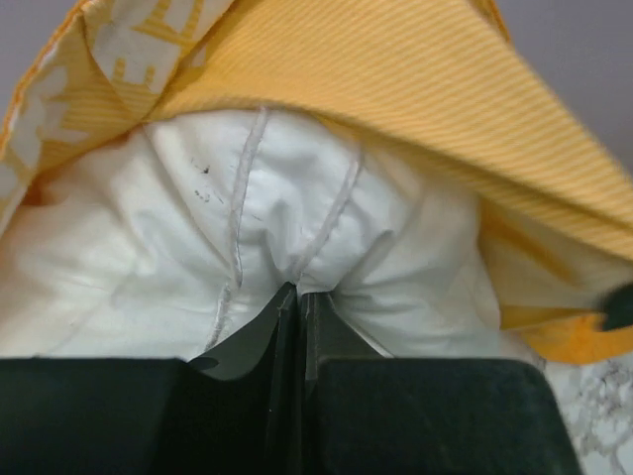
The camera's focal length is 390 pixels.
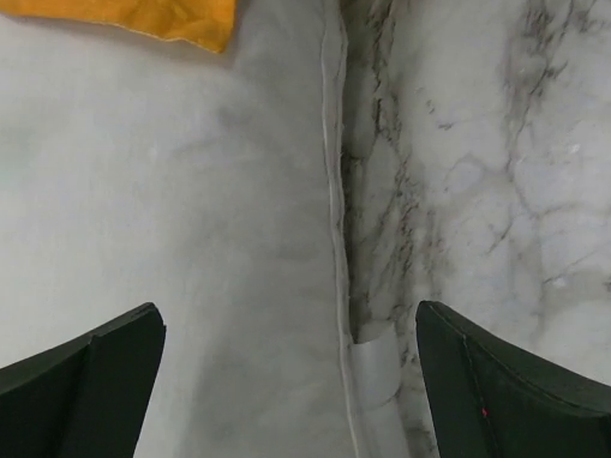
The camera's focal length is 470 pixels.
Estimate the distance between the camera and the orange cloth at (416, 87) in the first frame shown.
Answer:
4.2 inches
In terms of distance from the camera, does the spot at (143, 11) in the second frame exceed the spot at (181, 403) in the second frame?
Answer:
Yes
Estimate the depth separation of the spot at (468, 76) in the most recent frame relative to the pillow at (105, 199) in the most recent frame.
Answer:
5.2 inches
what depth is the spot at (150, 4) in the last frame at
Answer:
8.8 inches
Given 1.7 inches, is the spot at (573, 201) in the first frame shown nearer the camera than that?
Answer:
No
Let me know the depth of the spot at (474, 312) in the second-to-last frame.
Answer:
5.8 inches
